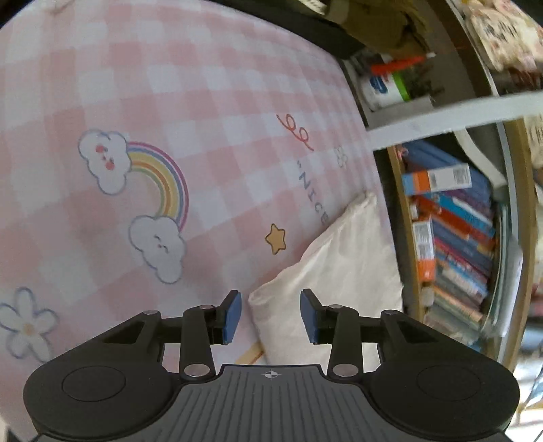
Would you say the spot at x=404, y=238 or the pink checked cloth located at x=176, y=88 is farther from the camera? The spot at x=404, y=238
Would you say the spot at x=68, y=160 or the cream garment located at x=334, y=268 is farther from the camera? The cream garment located at x=334, y=268
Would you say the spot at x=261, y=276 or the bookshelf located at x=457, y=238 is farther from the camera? The bookshelf located at x=457, y=238
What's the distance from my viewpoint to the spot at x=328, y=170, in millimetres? 298 mm
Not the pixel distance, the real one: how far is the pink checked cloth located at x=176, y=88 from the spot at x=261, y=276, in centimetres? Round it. 16 cm
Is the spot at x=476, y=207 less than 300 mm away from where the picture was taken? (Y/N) N
